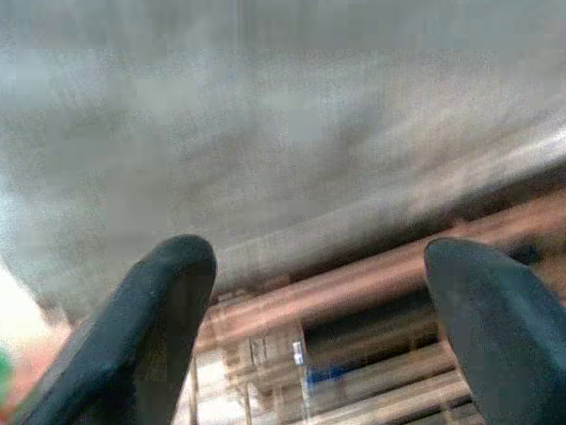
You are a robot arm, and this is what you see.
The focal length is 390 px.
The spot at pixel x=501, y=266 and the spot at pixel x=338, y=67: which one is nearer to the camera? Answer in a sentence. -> Looking at the spot at pixel x=501, y=266 and the spot at pixel x=338, y=67, what sits nearer the lens is the spot at pixel x=501, y=266.
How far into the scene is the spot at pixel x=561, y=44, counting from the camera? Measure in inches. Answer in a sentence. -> Seen from the camera, the spot at pixel x=561, y=44 lies at a depth of 6.3 in.
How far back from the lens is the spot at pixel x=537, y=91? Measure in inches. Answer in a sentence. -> Looking through the camera, the spot at pixel x=537, y=91 is about 6.8 in away.
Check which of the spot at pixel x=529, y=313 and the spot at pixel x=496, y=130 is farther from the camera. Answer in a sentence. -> Comparing the spot at pixel x=496, y=130 and the spot at pixel x=529, y=313, the more distant object is the spot at pixel x=496, y=130.
